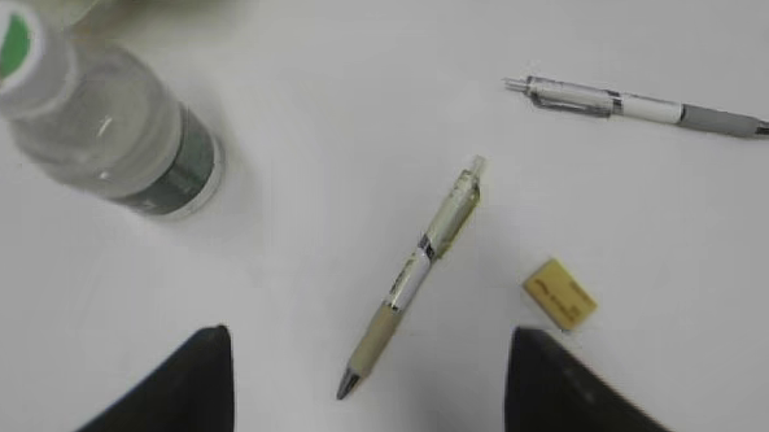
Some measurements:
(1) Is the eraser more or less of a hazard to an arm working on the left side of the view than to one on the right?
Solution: less
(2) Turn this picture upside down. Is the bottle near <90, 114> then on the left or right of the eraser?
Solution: right
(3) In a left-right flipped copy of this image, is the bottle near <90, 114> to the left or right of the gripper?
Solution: right
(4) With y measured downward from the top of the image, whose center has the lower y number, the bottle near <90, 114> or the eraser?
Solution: the bottle
